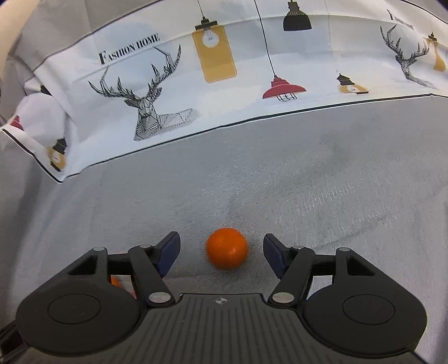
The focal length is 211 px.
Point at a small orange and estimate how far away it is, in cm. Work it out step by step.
Pixel: (226, 248)
Endpoints: (205, 250), (248, 246)
Span in the image = √((248 − 205)² + (250 − 246)²) = 43 px
Real span ≈ 3.8 cm
Distance from the camera = focal length × real span / span in the image = 211 × 3.8 / 43 = 18.6 cm
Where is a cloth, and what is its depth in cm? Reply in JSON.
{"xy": [224, 70], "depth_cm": 34.9}
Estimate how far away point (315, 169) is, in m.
0.223
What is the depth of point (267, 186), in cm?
22.5
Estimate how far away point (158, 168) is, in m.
0.281
